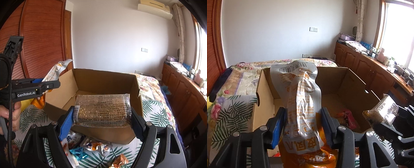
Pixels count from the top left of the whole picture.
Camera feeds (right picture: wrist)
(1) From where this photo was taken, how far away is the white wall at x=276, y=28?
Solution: 1484 mm
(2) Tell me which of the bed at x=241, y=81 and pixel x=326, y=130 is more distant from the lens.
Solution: the bed at x=241, y=81
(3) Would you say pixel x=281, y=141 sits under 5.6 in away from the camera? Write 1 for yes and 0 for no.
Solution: 1
